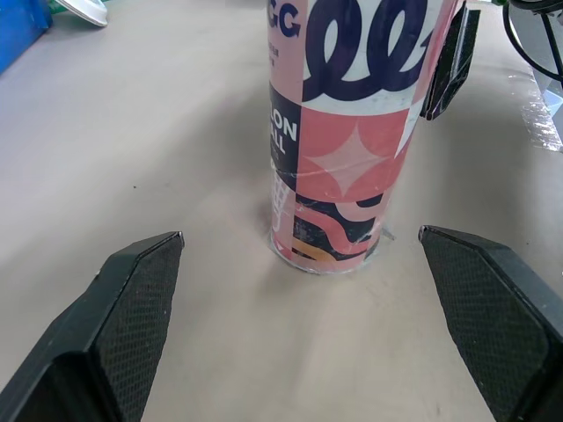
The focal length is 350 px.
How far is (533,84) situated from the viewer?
0.341 meters

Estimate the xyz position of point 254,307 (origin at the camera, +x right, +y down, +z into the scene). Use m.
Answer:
(-0.013, 0.045, 0.163)

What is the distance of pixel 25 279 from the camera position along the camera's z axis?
169mm

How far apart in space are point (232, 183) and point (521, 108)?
26.8 cm

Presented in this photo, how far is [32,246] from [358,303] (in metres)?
0.172

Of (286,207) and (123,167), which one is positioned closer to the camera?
(286,207)

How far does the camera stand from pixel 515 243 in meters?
0.194

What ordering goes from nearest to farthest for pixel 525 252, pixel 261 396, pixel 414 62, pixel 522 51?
pixel 414 62 < pixel 261 396 < pixel 525 252 < pixel 522 51

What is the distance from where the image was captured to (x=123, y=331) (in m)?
0.064

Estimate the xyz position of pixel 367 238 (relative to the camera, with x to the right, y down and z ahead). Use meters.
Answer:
(0.040, 0.013, 0.163)

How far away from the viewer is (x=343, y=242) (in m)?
0.158

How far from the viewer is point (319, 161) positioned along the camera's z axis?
12.7cm

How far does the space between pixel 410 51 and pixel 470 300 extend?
7.1cm

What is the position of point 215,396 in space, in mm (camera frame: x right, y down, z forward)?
(-26, 72, 134)

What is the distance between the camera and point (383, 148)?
0.404 feet

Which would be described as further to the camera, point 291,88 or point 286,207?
point 286,207

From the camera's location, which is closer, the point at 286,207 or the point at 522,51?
the point at 286,207

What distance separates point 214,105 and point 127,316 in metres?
0.252

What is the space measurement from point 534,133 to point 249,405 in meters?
0.295

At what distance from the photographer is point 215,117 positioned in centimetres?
28.0

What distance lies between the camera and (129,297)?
68 mm

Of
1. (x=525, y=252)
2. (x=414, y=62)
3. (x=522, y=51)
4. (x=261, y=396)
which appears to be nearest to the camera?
(x=414, y=62)

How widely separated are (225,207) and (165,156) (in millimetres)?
68
